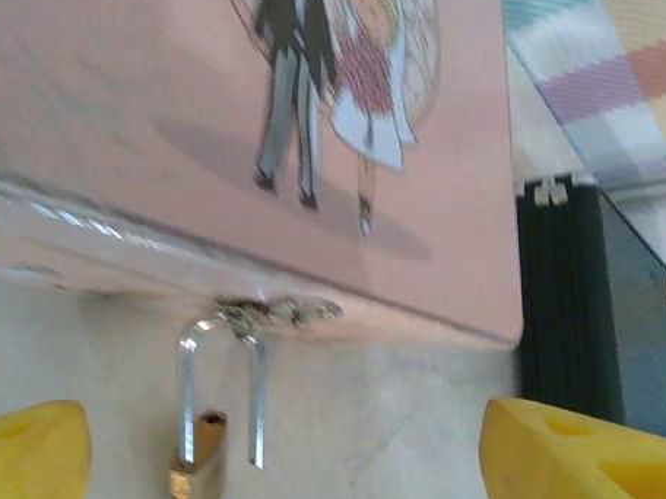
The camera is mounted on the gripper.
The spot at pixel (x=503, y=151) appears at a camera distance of 9.5 in.
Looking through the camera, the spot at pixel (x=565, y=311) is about 16.9 in away.
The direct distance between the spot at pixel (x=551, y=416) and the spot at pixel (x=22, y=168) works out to 3.4 in.
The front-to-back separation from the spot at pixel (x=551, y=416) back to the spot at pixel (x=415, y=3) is 4.2 in.
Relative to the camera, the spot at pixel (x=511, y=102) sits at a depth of 21.0 in.
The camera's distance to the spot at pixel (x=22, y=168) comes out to 3.1 in.
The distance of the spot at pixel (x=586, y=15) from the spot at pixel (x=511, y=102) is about 4.6 in.
